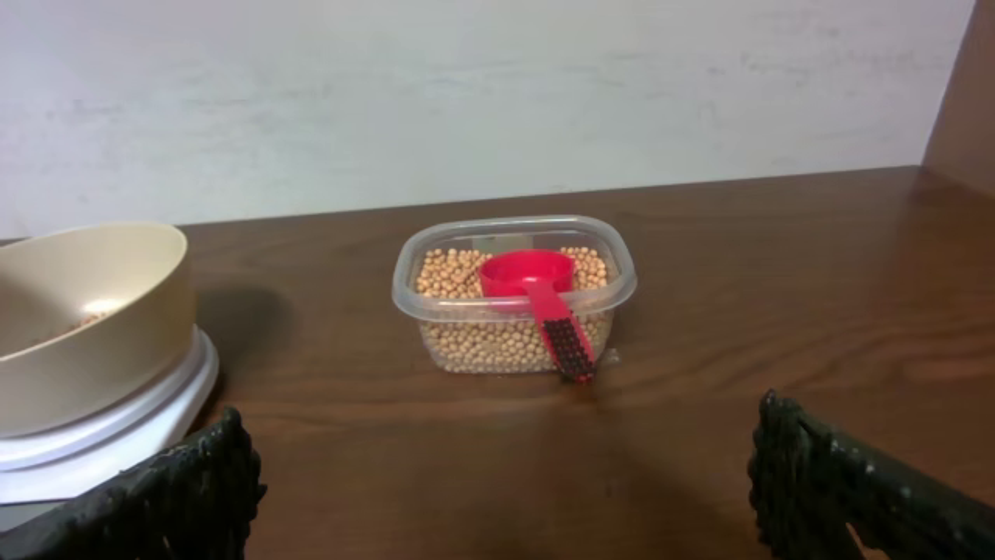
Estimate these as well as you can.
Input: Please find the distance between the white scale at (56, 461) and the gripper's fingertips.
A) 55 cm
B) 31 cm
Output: B
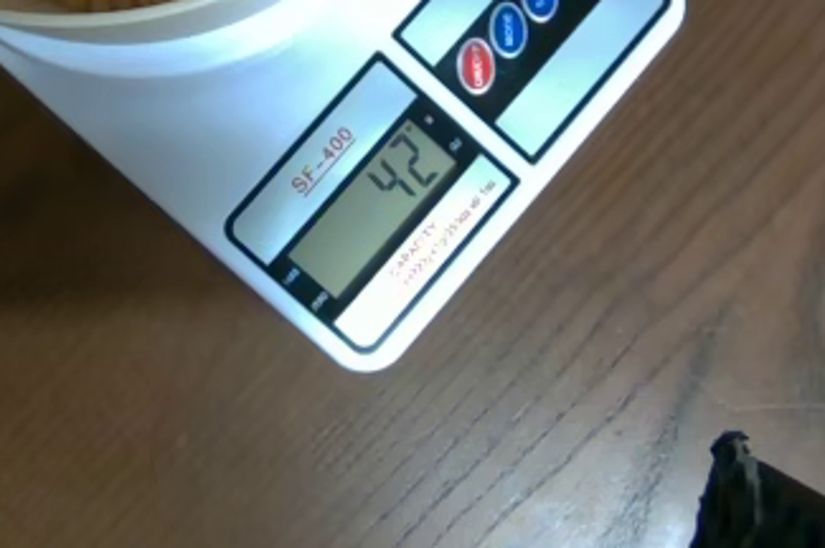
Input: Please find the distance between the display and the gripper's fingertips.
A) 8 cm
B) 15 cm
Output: B
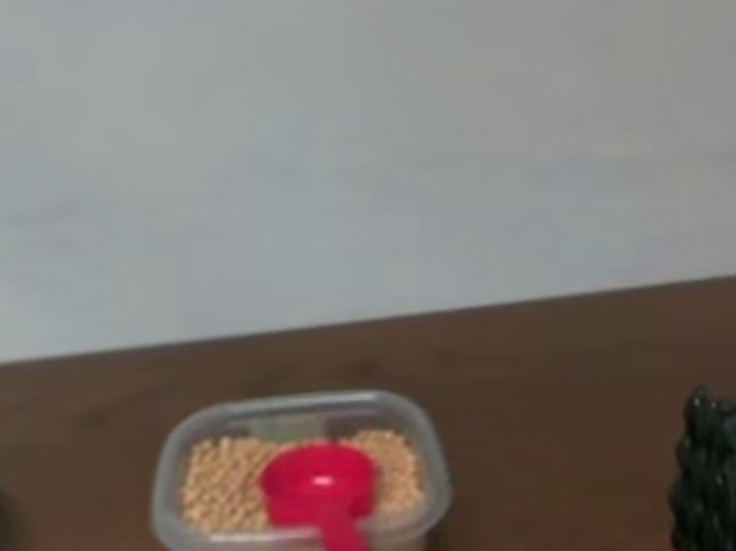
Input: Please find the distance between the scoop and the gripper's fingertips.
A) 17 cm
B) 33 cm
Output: B
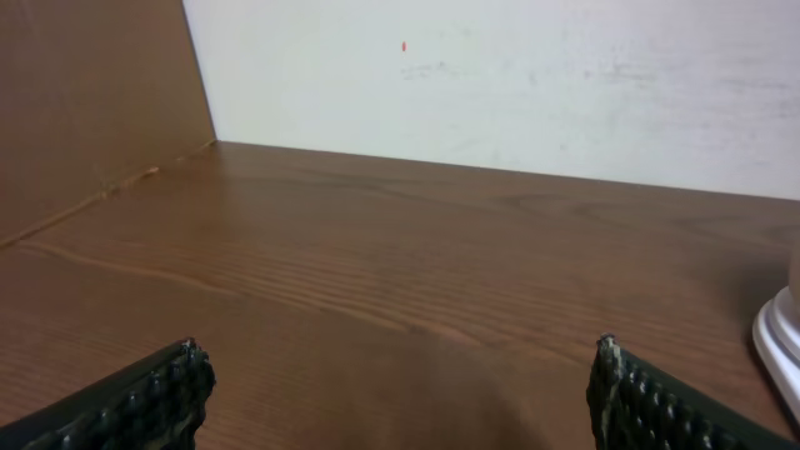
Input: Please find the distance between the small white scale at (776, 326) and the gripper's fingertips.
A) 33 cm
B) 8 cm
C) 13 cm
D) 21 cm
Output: A
